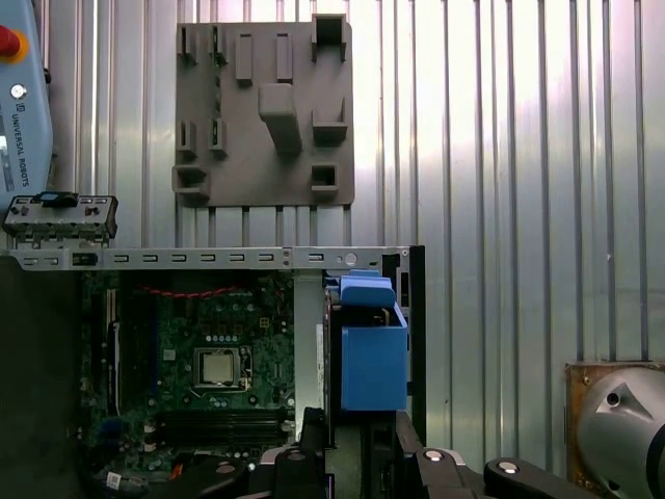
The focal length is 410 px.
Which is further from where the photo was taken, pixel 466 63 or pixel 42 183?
pixel 466 63

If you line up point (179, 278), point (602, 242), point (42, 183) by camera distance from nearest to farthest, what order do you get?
1. point (179, 278)
2. point (42, 183)
3. point (602, 242)

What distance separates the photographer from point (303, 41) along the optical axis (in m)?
0.479

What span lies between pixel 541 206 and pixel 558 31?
8.53 inches

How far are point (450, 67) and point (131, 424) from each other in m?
0.557

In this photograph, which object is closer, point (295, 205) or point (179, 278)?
point (179, 278)

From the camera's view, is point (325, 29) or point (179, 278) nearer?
point (179, 278)

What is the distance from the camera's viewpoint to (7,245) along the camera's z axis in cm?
36.3

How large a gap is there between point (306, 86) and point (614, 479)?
0.549 meters

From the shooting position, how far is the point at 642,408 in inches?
16.44

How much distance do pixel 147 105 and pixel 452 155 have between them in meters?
0.368

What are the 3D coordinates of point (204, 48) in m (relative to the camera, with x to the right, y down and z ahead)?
(-0.150, -0.240, 0.475)

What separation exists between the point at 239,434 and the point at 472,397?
272 millimetres

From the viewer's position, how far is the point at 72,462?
17.51 inches

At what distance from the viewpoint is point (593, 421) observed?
1.473ft

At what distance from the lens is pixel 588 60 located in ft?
1.632

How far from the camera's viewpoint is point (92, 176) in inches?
18.91

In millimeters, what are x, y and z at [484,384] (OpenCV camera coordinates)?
(179, 153, 483)

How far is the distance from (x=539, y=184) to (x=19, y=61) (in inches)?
23.75

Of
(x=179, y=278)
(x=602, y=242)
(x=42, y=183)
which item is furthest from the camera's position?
(x=602, y=242)

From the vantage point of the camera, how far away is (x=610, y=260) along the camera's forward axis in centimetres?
49.0

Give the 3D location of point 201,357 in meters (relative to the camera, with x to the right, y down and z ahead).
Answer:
(-0.147, 0.114, 0.457)

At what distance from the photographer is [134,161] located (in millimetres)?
481
